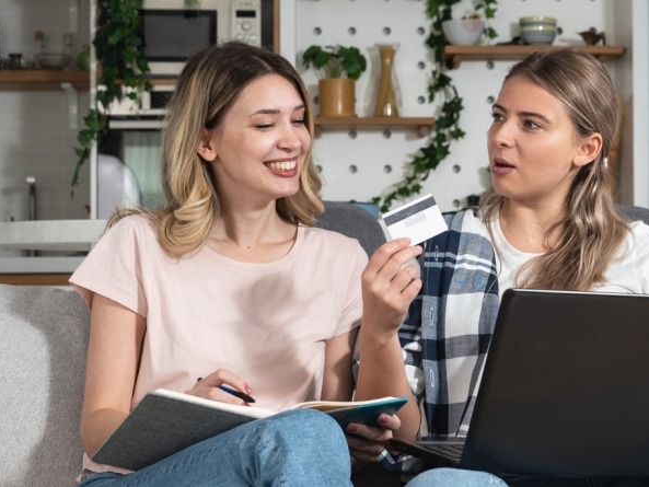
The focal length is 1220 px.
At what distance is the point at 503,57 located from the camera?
511 centimetres

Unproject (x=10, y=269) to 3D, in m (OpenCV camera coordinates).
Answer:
(-1.20, 0.10, 4.66)

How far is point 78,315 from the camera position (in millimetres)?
2049

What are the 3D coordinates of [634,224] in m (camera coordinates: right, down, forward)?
(0.52, -0.03, 2.05)

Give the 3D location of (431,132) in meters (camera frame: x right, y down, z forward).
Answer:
(0.46, -0.47, 5.23)

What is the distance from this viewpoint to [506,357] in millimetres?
1410

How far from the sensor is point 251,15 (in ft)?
15.7

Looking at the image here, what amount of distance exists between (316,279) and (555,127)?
45cm

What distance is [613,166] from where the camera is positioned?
16.8 feet

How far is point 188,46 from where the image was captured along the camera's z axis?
189 inches

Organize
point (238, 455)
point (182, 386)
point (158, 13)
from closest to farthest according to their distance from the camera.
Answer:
point (238, 455) < point (182, 386) < point (158, 13)

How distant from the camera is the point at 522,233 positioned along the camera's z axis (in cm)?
202

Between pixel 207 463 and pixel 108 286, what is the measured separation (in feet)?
1.44

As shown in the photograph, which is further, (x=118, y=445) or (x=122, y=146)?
(x=122, y=146)

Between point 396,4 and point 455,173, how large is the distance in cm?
76

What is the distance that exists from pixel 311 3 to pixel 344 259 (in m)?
3.36

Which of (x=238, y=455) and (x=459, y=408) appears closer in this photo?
(x=238, y=455)

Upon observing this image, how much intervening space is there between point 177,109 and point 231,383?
0.53m

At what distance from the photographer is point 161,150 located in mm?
1941

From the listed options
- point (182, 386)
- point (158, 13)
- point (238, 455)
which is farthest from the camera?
point (158, 13)

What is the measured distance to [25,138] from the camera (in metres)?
5.57

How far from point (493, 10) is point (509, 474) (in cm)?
370

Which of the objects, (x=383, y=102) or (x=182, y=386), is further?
(x=383, y=102)
